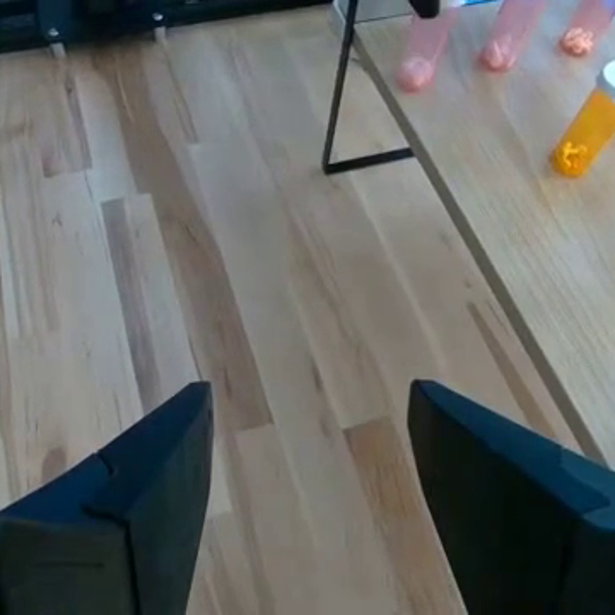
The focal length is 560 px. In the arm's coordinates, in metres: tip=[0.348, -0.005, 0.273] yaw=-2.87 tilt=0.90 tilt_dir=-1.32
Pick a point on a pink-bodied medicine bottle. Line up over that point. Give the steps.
Pink-bodied medicine bottle: at (585, 28)
Going straight down, the gripper lands at: (275, 563)
Gap right in the image ≈ 0.209 m
Gap up in the image ≈ 0.317 m
Image right, in the arm's axes = (cos(yaw), sin(yaw)) = (cos(-2.87), sin(-2.87)) = (-0.963, -0.268)
Image up, in the arm's axes = (-sin(yaw), cos(yaw)) = (0.268, -0.963)
Move = gap right × image right + gap up × image up = 0.209 × (-0.963, -0.268) + 0.317 × (0.268, -0.963) = (-0.116, -0.361) m
Target = tip + move = (0.348, -0.005) + (-0.116, -0.361) = (0.232, -0.366) m
Length of the move = √((-0.116)² + (-0.361)²) = 0.379 m
Lined up before moving (within 0.02 m)? 0.379 ≥ 0.02, so no
